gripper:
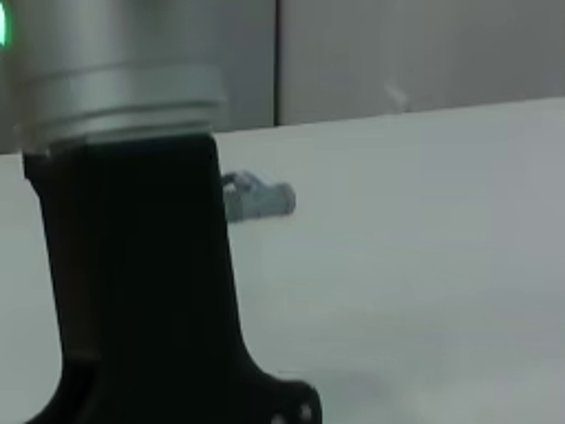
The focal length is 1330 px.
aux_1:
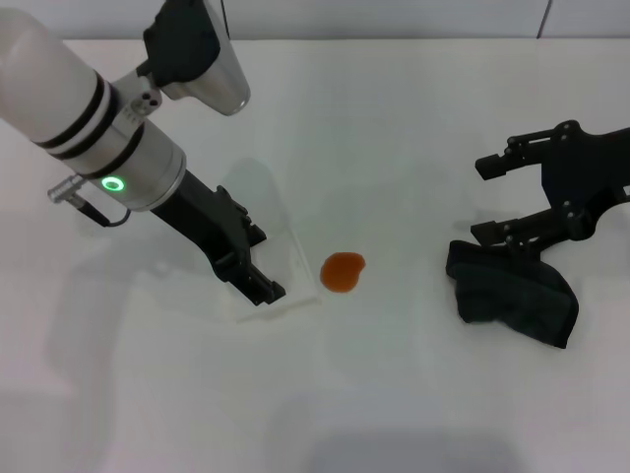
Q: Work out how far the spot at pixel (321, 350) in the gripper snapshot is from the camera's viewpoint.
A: about 61.0 cm
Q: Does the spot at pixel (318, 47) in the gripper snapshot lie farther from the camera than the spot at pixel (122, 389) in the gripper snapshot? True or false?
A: true
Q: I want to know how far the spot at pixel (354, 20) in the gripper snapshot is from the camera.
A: about 146.1 cm
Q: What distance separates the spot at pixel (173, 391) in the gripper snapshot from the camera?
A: about 32.8 cm
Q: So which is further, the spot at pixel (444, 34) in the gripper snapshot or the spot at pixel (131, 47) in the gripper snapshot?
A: the spot at pixel (444, 34) in the gripper snapshot
